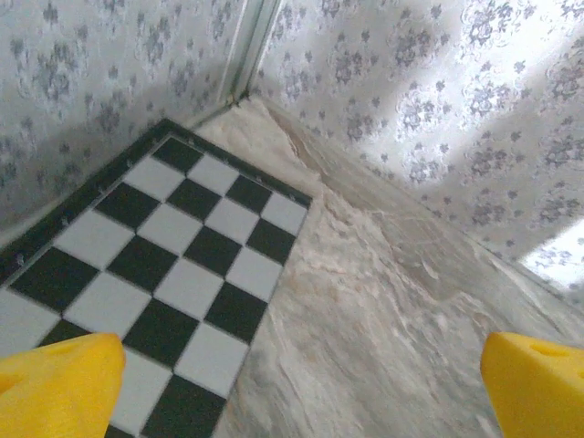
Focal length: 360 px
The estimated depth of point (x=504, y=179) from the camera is 493 millimeters.
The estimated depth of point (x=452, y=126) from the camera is 481 millimeters.
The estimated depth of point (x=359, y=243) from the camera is 436 millimeters.
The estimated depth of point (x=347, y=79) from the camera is 505 millimeters.
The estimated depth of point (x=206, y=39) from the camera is 441 millimeters.
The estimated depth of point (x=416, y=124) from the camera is 500 millimeters.
